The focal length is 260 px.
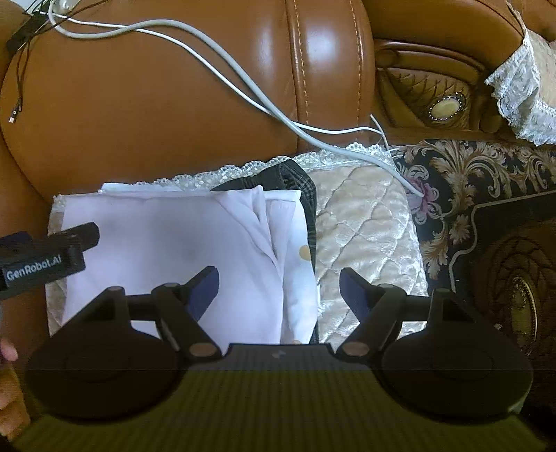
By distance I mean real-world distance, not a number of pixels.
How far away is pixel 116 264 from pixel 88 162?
0.16m

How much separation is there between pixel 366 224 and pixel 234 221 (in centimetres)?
13.7

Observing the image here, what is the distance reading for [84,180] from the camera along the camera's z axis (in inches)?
11.23

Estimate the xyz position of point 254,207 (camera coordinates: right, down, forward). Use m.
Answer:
(-0.021, -0.008, 0.222)

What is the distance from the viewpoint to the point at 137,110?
0.24 metres

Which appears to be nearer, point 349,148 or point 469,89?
point 349,148

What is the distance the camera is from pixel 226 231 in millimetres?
209

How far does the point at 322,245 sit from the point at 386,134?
1.856 ft

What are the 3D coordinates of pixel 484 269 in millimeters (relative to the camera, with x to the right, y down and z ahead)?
(555, 144, 534)

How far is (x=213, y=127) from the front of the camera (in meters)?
0.26

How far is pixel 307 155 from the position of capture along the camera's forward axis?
0.29 metres

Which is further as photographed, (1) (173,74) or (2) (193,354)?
(1) (173,74)

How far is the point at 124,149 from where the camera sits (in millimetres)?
269

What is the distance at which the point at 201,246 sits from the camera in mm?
212

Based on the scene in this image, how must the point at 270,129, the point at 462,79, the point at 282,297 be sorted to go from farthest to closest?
the point at 462,79, the point at 270,129, the point at 282,297

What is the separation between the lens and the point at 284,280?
0.20 meters

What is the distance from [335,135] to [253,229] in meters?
0.16

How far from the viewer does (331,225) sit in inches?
10.38

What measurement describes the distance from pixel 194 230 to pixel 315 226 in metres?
0.12

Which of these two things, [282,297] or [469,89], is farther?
[469,89]

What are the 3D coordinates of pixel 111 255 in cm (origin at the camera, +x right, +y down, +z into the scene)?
(-16.7, 3.8, 21.8)

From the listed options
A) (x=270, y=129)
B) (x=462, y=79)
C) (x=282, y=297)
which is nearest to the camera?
(x=282, y=297)

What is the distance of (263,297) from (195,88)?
0.21 metres
